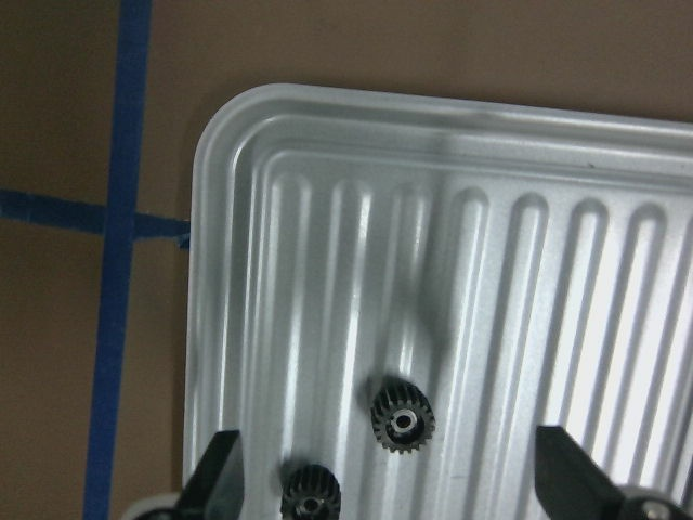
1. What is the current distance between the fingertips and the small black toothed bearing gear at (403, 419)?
It's 0.7 in.
